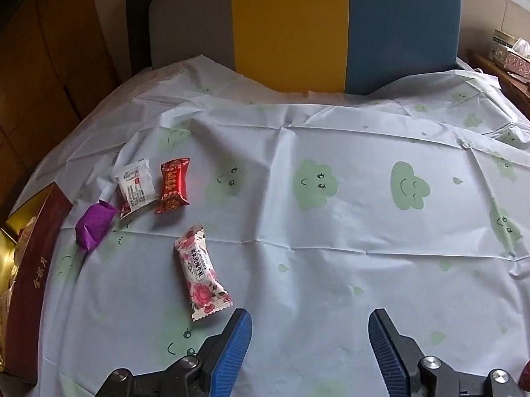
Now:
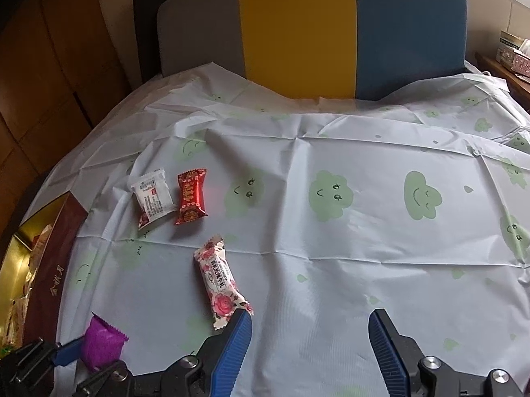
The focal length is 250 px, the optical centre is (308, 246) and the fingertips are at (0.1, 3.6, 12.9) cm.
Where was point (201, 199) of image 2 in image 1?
[183, 188]
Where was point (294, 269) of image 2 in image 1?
[275, 259]
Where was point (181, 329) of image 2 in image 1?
[158, 320]
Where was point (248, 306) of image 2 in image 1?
[227, 296]
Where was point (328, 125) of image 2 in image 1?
[314, 115]
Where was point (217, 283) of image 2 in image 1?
[196, 272]
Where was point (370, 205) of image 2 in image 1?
[356, 195]
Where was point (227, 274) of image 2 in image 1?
[206, 263]
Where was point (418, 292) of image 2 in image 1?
[404, 283]
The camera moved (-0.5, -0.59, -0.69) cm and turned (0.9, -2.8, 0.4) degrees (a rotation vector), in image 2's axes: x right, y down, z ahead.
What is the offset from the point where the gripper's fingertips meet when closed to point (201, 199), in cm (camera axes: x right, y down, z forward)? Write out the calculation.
Same point in image 1: (183, 188)
Lens distortion: too large to triangulate
Depth ≈ 24.0 cm
Right of the camera ≈ -11.1 cm
Down from the camera ≈ -4.8 cm
Offset = (right, down, depth) − fingertips = (-11.1, -4.8, 24.0) − (0.1, 3.6, 12.9) = (-11.2, -8.4, 11.1) cm
Is that point where the fingertips would close? no
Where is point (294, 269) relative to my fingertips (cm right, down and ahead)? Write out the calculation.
Same point in image 1: (275, 259)
Lens distortion: small
Without the rotation = (275, 259) rotated by (-0.9, 2.8, -0.4) degrees = (287, 263)
Parallax in x = 287 − 294 = -7 px, too small to triangulate
Depth ≈ 20.4 cm
Right of the camera = (x − centre x) × depth ÷ focal length = (294 − 308) × 20.4 ÷ 250 = -1.1 cm
Down from the camera = (y − centre y) × depth ÷ focal length = (269 − 246) × 20.4 ÷ 250 = 1.9 cm
Offset = (right, down, depth) − fingertips = (-1.1, 1.9, 20.4) − (0.1, 3.6, 12.9) = (-1.2, -1.7, 7.5) cm
Is that point where the fingertips would close? no
